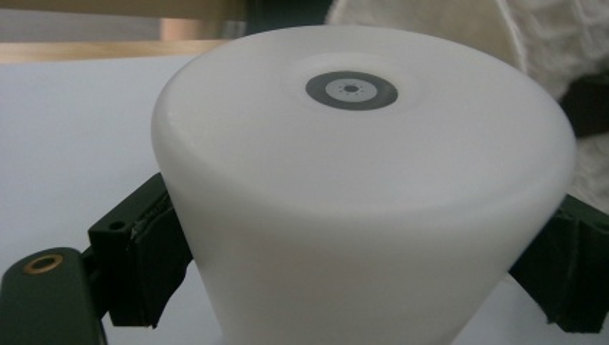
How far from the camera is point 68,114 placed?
24.9cm

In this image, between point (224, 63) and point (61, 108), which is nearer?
point (224, 63)

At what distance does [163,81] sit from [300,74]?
0.310m

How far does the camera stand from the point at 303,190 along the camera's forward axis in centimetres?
5.1

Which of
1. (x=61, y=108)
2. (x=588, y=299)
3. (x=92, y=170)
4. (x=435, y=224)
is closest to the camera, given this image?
(x=435, y=224)

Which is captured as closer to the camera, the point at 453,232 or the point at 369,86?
the point at 453,232

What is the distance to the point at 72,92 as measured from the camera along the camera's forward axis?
273mm

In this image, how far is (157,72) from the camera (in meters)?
0.345

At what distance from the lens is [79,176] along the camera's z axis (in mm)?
206

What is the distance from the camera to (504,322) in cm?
19.2

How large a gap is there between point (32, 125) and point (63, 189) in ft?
0.247

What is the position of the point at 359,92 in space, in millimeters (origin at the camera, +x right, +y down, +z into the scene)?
(12, -18, 69)

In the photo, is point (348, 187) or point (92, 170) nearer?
point (348, 187)

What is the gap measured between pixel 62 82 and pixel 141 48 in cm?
15.7

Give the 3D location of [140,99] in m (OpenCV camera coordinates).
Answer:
(-0.156, -0.069, 0.294)

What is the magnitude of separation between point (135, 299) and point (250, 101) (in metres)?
0.053

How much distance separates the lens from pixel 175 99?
65 millimetres

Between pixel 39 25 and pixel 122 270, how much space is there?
5.229 feet

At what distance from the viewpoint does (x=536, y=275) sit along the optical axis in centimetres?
7.6

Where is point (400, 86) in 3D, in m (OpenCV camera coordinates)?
(0.022, -0.019, 0.070)

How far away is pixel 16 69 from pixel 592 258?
0.397m

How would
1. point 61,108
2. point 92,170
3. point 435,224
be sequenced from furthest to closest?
point 61,108 > point 92,170 > point 435,224

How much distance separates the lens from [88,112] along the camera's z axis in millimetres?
259
